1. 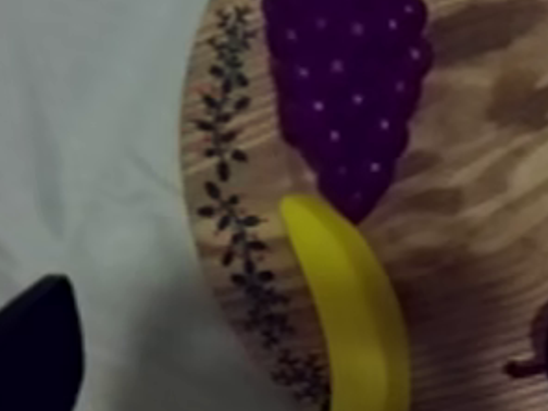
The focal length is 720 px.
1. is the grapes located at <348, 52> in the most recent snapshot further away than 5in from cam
yes
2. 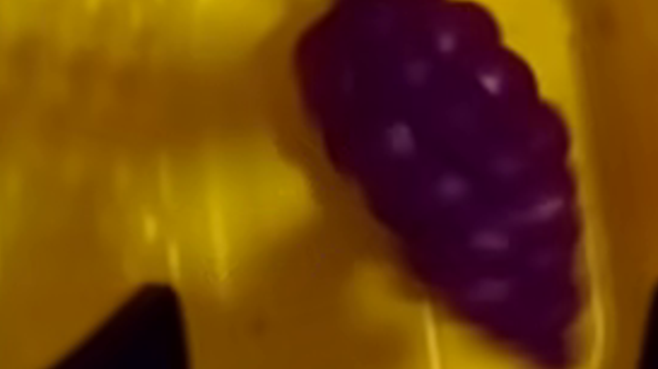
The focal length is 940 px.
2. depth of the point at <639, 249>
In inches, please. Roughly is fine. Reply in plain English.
The depth of the point at <639, 249> is 11in.
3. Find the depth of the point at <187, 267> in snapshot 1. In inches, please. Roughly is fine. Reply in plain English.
The distance between the lens and the point at <187, 267> in snapshot 1 is 14in.
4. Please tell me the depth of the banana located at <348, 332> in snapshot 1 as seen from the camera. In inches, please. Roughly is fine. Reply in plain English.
The z-distance from the camera to the banana located at <348, 332> in snapshot 1 is 11in.
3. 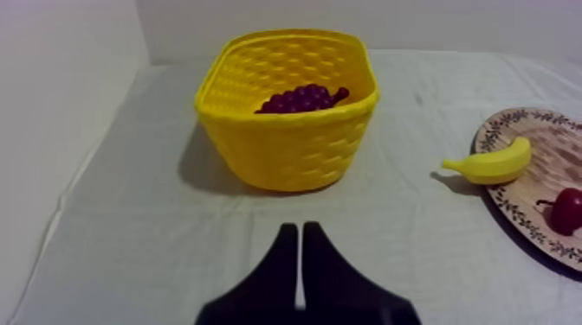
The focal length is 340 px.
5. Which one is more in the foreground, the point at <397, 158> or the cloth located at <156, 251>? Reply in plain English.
Weighing the point at <397, 158> against the cloth located at <156, 251> for camera distance, the nearer is the cloth located at <156, 251>.
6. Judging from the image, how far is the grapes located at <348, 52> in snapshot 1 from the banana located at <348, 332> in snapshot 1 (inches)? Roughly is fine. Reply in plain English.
The estimated distance from the banana located at <348, 332> in snapshot 1 to the grapes located at <348, 52> in snapshot 1 is 4in.
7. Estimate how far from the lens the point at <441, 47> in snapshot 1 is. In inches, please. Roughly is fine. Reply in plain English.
The distance between the camera and the point at <441, 47> in snapshot 1 comes out to 12in.
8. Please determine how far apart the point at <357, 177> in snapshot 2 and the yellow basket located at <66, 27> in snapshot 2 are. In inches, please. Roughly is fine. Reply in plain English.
The Euclidean distance from the point at <357, 177> in snapshot 2 to the yellow basket located at <66, 27> in snapshot 2 measures 3in.
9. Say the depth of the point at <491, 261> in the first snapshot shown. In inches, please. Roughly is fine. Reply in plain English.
The camera depth at the point at <491, 261> in the first snapshot shown is 12in.
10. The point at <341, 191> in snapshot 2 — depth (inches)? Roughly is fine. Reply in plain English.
Along the camera's viewing axis, the point at <341, 191> in snapshot 2 is 11in out.
